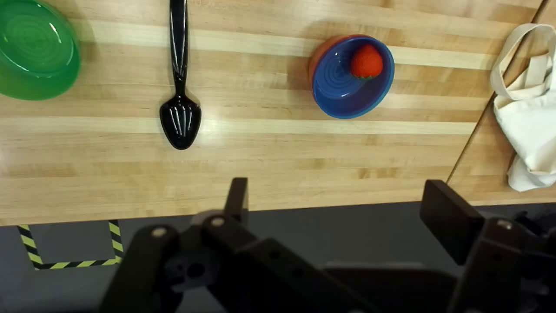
0.91 inches: is the red strawberry @ (367, 62) wider than that? Write 1 for yes and 0 for no.
1
Camera distance of the blue bowl @ (338, 89), in inches? Answer in a sentence.
The blue bowl @ (338, 89) sits 19.4 inches from the camera.
Need depth of the green bowl @ (36, 52) from the camera. (in inches) Answer in a sentence.
The green bowl @ (36, 52) lies at roughly 15.2 inches from the camera.
